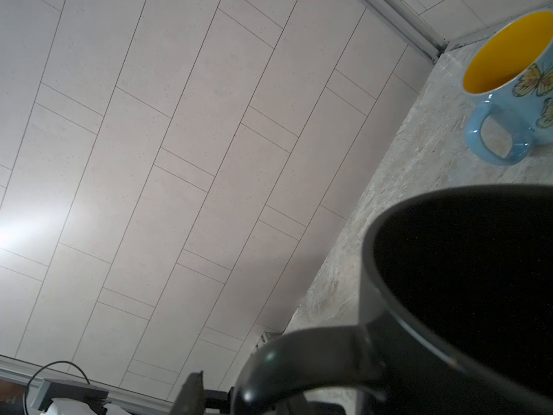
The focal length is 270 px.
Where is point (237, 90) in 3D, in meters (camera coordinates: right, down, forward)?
(-0.088, -0.227, 0.590)

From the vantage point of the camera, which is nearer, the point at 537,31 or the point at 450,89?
the point at 537,31

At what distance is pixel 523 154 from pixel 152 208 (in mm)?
609

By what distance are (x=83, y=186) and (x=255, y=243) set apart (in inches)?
15.81

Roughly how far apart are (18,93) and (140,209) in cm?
30.0

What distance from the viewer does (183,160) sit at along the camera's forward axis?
0.58 m

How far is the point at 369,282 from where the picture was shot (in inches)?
2.76

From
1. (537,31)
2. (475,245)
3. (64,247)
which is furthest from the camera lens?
(64,247)

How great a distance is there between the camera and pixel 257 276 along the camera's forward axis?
2.255ft

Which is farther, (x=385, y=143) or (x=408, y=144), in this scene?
(x=385, y=143)

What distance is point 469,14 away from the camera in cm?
57.8

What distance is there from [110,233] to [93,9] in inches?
16.04

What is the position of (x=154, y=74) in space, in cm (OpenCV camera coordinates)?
(-24.9, -24.8, 54.0)

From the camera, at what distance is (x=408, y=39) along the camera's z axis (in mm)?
658

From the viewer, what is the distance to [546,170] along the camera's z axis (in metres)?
0.37

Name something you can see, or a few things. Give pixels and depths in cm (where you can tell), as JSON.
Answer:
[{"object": "handle", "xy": [285, 360], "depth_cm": 7.0}, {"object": "black mug", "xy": [496, 305]}]

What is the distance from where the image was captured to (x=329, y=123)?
658 millimetres

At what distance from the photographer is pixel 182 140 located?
0.58m
